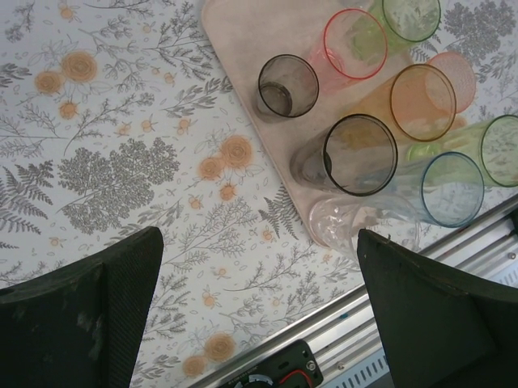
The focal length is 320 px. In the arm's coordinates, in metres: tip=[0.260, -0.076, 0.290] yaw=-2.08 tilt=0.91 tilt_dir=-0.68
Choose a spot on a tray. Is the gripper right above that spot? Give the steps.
Tray: pixel (248, 31)
Going straight down, the gripper lands at: (216, 213)
Error right in the picture: about 0.044 m
Error up in the picture: about 0.249 m
Picture right, in the arm's axes = (cos(yaw), sin(yaw)) = (cos(-2.08), sin(-2.08)) = (-0.487, -0.873)
Picture up, in the arm's axes = (-sin(yaw), cos(yaw)) = (0.873, -0.487)
Move = error right * picture right + error up * picture up = 0.044 * (-0.487, -0.873) + 0.249 * (0.873, -0.487) = (0.196, -0.160) m
Goal = tip + move = (0.260, -0.076) + (0.196, -0.160) = (0.456, -0.236) m
Distance to move = sqrt(0.196^2 + (-0.160)^2) = 0.253 m
Lined up (within 0.02 m)? 0.253 >= 0.02, so no
